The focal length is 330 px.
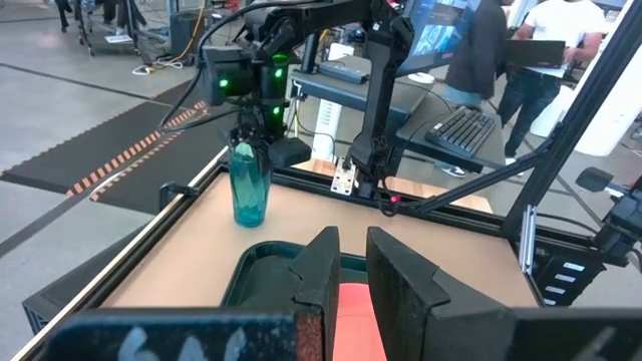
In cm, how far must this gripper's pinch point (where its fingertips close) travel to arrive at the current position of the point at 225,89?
39.6

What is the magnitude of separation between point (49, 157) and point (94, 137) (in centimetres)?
43.2

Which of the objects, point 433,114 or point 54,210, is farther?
point 54,210

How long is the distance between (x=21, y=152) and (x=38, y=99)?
1.148m

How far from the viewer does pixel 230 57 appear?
43.2cm

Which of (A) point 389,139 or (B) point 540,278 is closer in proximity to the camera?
(B) point 540,278

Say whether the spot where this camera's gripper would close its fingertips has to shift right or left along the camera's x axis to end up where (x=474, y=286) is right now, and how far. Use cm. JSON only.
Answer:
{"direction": "right", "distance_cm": 31.7}

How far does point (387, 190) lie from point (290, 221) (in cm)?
31.0

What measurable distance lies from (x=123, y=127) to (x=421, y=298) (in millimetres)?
3717

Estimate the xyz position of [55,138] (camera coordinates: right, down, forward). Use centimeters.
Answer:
(-234.4, -39.5, 280.7)

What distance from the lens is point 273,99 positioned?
0.487 meters

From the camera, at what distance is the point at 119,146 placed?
113.07 inches

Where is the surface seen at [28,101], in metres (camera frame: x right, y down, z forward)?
(-3.009, -0.839, 3.275)

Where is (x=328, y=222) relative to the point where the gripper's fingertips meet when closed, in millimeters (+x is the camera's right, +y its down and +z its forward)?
(1, 75, 695)

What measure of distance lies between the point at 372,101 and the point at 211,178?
469 millimetres

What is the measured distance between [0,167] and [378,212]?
114.94 inches

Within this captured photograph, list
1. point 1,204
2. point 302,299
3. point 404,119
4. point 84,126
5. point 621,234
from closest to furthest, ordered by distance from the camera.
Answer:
1. point 302,299
2. point 621,234
3. point 404,119
4. point 1,204
5. point 84,126

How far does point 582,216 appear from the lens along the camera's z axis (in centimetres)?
287.5

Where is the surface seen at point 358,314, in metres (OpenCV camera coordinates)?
(0.056, 0.210, 0.523)

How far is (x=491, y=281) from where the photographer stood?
0.725 meters

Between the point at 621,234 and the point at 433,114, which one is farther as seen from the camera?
the point at 433,114

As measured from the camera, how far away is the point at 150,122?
3322mm

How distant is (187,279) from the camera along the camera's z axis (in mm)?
583

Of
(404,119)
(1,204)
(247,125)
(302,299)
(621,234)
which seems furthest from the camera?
(1,204)

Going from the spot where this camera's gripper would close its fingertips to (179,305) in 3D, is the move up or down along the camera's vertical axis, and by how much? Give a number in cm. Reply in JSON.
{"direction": "down", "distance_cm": 18.2}

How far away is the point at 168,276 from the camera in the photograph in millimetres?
581

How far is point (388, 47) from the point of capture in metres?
0.594
